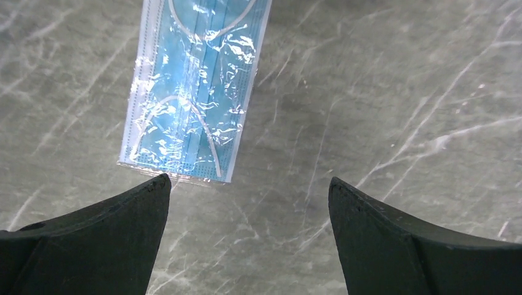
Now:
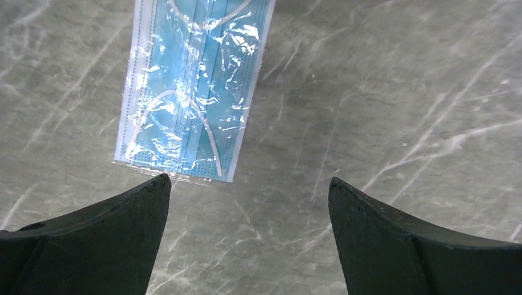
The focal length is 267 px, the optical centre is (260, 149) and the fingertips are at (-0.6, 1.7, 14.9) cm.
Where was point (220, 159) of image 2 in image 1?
[219, 160]
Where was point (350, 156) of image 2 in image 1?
[342, 157]
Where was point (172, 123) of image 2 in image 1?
[173, 126]
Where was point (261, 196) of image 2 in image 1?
[258, 196]
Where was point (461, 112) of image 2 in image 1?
[443, 115]
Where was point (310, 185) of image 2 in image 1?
[304, 185]
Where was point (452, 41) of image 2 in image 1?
[430, 49]
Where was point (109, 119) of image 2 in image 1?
[115, 123]
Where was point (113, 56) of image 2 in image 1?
[120, 65]
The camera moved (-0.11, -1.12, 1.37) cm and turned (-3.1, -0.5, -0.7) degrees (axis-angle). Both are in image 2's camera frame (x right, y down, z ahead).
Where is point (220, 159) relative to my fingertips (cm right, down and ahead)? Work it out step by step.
Same point in image 1: (219, 160)
Lens distortion: small
Without the rotation = (219, 160) rotated by (3.1, 0.5, 0.7) degrees = (221, 145)
Parallax in y = 145 - 159 = -14 px
Pixels from centre = 145 - 149 = -4 px
Depth = (focal length * move down - pixels from centre * move ahead) / parallax = (267 * (-1.12) - (-4) * 1.37) / (-14) = (-299.04 - (-5.48)) / (-14) = -293.56 / (-14) = 21.0 cm
Right of the camera = (x - centre x) * depth / focal length = (220 - 260) * 21.0 / 267 = -3.1 cm
Down from the camera = (y - centre y) * depth / focal length = (159 - 149) * 21.0 / 267 = 0.8 cm
Offset = (right, down, depth) - fingertips = (-3.1, 0.8, 21.0) - (-0.6, 1.7, 14.9) = (-2.5, -0.9, 6.1) cm
If I closed now, would that point be between the fingertips? no
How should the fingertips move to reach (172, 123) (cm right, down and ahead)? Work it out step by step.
Same point in image 1: (173, 126)
Lens distortion: small, but the point shifts too little to triangulate reliably
Estimated depth: about 20.8 cm
Right of the camera = (x - centre x) * depth / focal length = (172 - 260) * 20.8 / 267 = -6.9 cm
Down from the camera = (y - centre y) * depth / focal length = (123 - 149) * 20.8 / 267 = -2.0 cm
Offset = (right, down, depth) - fingertips = (-6.9, -2.0, 20.8) - (-0.6, 1.7, 14.9) = (-6.3, -3.7, 5.9) cm
If I closed now, would that point be between the fingertips? no
